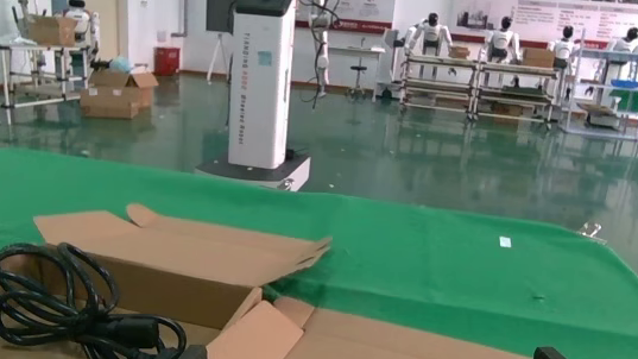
**Question:** Estimate the box seen at [51, 31]'s real width, not how big it looks in the image.
**Answer:** Probably around 0.3 m.

